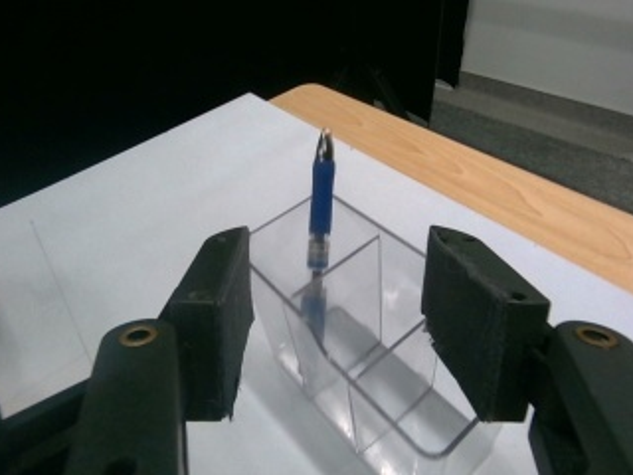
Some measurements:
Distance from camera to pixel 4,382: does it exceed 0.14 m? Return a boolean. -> true
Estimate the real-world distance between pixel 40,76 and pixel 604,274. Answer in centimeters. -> 88.4 cm
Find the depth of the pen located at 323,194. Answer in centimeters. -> 22.0 cm
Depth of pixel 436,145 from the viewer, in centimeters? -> 46.7 cm
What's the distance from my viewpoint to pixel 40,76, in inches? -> 29.4 in
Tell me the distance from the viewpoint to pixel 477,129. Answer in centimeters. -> 163.0 cm
